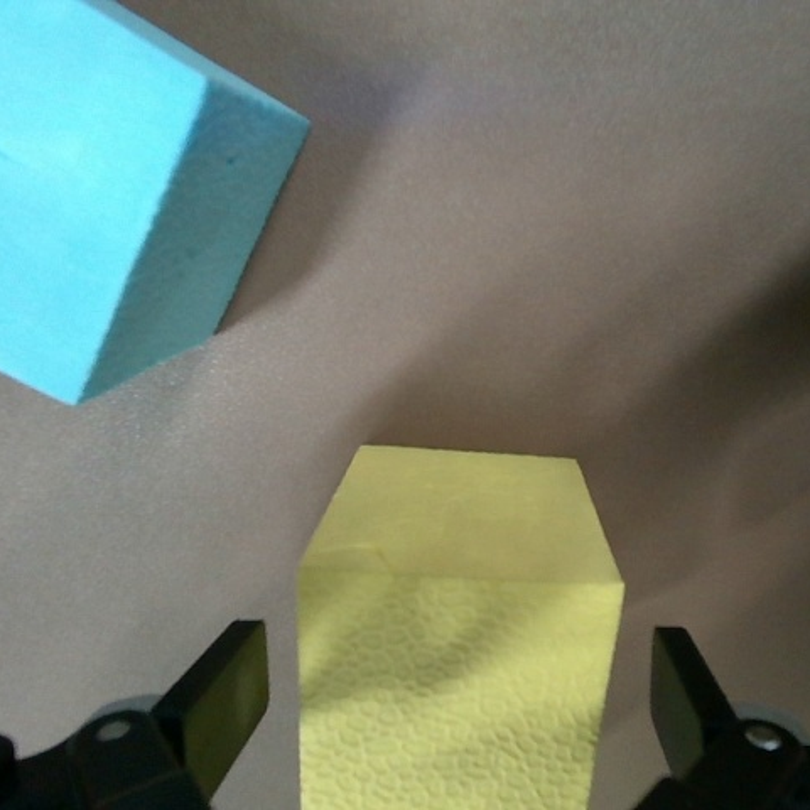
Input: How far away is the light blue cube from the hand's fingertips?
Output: 5.0 inches
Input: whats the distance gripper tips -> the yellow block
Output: 2.1 inches
